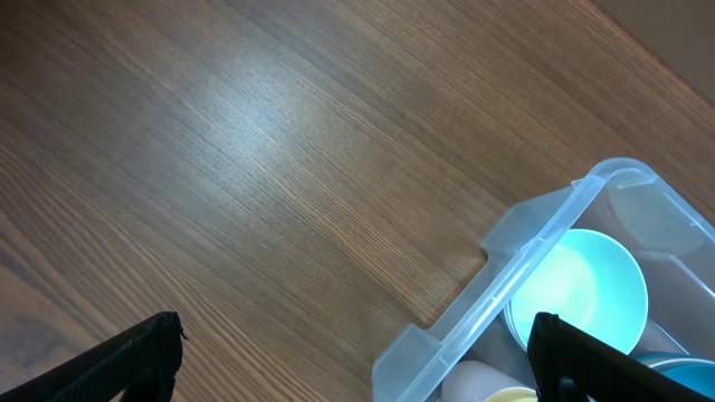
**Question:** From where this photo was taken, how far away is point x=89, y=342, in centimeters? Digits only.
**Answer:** 33.5

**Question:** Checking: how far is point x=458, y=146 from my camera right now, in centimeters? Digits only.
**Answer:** 37.2

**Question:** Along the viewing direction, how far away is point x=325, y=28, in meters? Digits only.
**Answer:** 0.371

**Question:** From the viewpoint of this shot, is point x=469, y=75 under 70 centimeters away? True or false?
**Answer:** True

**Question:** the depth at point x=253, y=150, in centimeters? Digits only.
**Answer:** 35.7

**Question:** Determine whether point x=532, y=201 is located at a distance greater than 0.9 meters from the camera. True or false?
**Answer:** False

